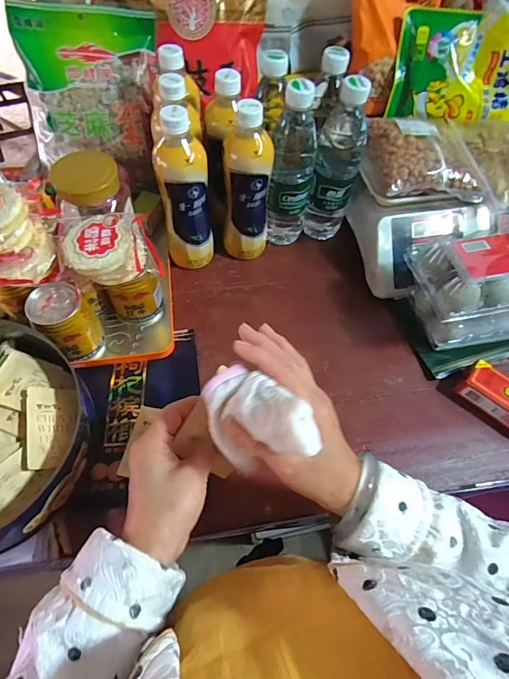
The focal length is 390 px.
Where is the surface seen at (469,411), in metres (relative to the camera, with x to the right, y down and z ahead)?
(0.255, 0.085, 0.465)

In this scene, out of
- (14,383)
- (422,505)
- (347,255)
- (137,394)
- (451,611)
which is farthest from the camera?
(347,255)

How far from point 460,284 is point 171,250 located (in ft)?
1.176

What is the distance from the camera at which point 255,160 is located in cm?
44.0

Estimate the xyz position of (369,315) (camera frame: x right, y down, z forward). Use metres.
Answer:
(0.154, -0.032, 0.527)

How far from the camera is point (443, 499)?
29.5 cm

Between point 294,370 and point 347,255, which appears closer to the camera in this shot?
point 294,370

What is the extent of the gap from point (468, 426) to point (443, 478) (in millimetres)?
71

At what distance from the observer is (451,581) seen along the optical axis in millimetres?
212

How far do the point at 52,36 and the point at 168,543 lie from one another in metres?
0.583

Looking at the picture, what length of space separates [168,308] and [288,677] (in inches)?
16.34

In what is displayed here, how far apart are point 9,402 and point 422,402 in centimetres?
45.0

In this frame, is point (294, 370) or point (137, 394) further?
point (137, 394)

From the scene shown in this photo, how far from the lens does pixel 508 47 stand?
499 mm

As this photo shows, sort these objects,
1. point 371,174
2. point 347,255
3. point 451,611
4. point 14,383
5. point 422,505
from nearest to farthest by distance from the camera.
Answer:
point 451,611 < point 422,505 < point 14,383 < point 371,174 < point 347,255

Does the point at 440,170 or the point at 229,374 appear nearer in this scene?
the point at 229,374

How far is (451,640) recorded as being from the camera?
16.8cm

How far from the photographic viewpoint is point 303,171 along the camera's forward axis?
50.7 cm

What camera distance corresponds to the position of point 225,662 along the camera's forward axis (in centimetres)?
20.0

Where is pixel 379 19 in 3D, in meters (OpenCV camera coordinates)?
(0.163, -0.415, 0.509)

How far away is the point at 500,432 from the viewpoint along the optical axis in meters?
0.453

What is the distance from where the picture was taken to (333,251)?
572 mm

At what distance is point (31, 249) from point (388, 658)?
43.1 cm
